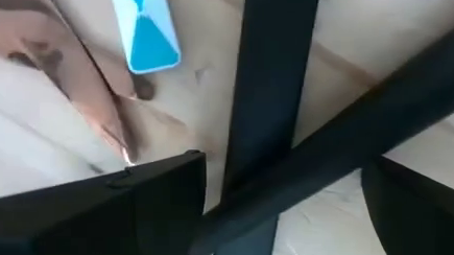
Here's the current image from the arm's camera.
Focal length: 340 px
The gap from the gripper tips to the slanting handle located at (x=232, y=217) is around 2.4 centimeters.
